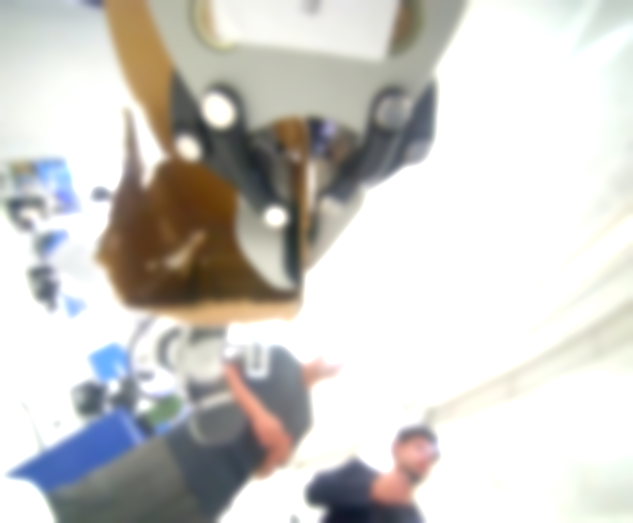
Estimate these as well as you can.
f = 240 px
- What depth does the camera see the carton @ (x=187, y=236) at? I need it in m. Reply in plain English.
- The carton @ (x=187, y=236) has a depth from the camera of 0.17 m.
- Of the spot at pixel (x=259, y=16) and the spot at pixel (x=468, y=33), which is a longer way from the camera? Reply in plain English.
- Comparing how far the spot at pixel (x=259, y=16) and the spot at pixel (x=468, y=33) are from the camera, the farther is the spot at pixel (x=468, y=33).
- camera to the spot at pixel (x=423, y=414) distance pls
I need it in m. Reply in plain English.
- The spot at pixel (x=423, y=414) lies at roughly 4.32 m from the camera.
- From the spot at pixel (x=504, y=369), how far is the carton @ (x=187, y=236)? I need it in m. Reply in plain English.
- The actual distance between the spot at pixel (x=504, y=369) and the carton @ (x=187, y=236) is close to 4.37 m.
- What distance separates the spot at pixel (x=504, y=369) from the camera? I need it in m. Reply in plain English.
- The camera is separated from the spot at pixel (x=504, y=369) by 3.14 m.
